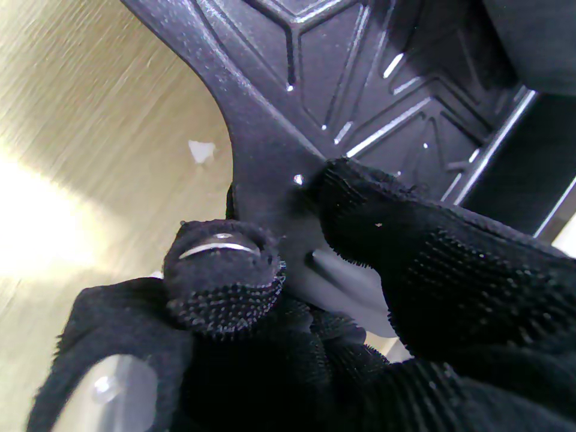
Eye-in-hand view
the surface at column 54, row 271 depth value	157 mm
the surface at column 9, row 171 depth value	132 mm
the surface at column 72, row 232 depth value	155 mm
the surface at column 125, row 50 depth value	136 mm
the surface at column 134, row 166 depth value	158 mm
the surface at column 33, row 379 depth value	174 mm
